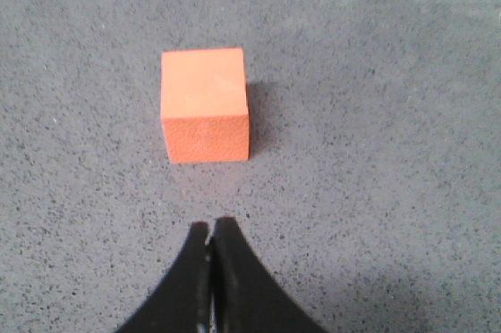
**Left of the end effector or right of it, where's the orange cube? Answer in a sentence.**
The side of the gripper that the orange cube is on is the left.

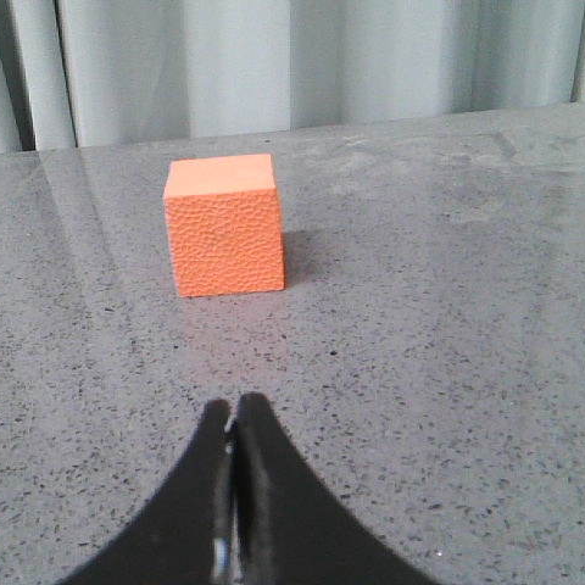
**Left of the end effector or right of it, where's the orange cube? Answer in a sentence.**
The side of the gripper that the orange cube is on is the left.

